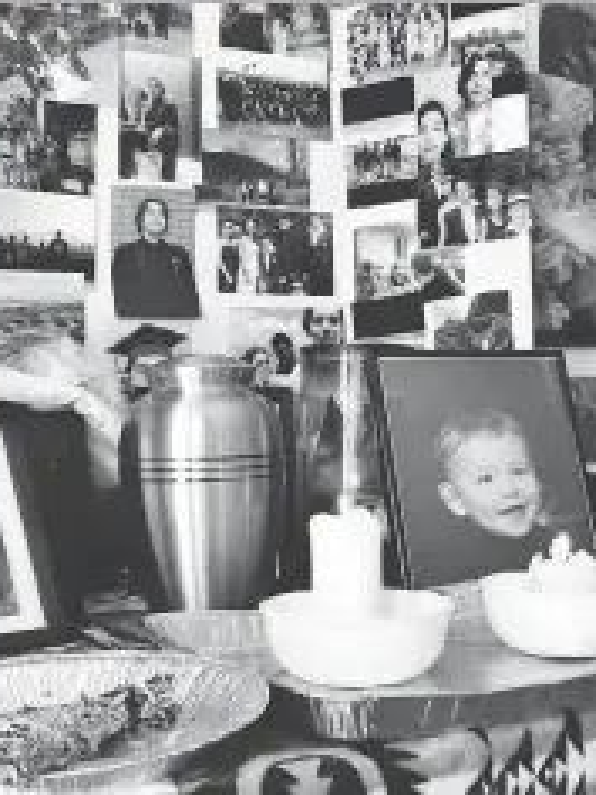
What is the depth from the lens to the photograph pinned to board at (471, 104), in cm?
120.3
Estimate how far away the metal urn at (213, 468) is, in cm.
89.8
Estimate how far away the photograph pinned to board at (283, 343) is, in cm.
122.5
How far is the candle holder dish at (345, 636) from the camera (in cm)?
68.9
